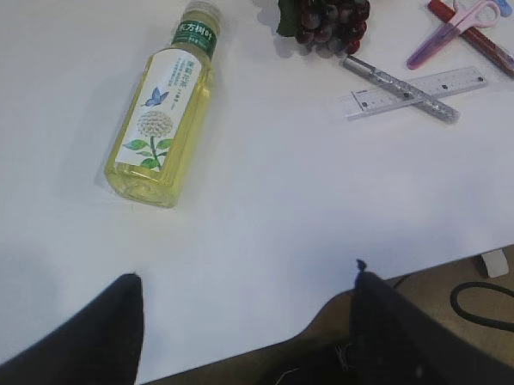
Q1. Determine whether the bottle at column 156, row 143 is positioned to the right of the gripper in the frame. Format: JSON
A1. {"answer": false}

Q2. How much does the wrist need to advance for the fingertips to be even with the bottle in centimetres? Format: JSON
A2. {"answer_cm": 23.3}

